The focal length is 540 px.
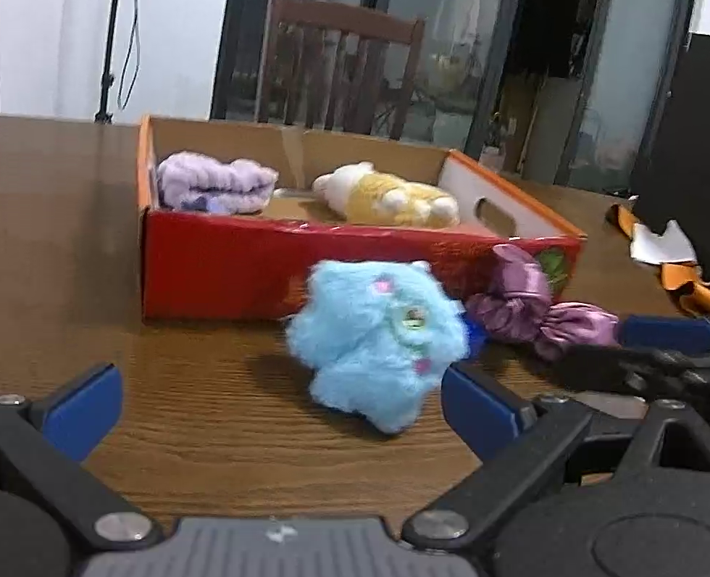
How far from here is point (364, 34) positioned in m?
1.244

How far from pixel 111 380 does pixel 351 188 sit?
363 millimetres

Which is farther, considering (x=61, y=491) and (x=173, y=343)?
(x=173, y=343)

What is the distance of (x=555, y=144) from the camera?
256.7cm

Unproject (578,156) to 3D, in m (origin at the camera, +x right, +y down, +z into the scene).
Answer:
(1.152, -0.639, 2.533)

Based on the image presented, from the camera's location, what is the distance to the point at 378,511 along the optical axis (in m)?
0.227

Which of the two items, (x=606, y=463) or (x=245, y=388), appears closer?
(x=606, y=463)

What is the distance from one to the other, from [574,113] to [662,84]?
0.601 m

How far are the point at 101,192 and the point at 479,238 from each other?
1.075ft

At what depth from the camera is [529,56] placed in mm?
2496

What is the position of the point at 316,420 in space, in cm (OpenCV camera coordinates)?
(-1.9, 6.7, 27.0)

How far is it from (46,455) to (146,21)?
1961 mm

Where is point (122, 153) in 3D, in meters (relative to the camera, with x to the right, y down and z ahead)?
(-0.257, -0.149, 0.550)

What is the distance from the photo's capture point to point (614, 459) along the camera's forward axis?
0.090 m

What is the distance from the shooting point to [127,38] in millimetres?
1626

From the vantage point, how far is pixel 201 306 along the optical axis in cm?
31.3

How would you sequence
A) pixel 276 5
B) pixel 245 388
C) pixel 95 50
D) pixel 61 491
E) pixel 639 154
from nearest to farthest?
pixel 61 491 < pixel 245 388 < pixel 276 5 < pixel 95 50 < pixel 639 154

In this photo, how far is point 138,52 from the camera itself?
1.685 metres

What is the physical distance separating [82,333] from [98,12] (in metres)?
1.795

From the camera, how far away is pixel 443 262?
1.164 feet

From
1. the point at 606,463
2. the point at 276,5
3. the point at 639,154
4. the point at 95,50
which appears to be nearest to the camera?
the point at 606,463

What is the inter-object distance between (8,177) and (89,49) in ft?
5.065

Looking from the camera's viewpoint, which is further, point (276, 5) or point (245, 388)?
point (276, 5)
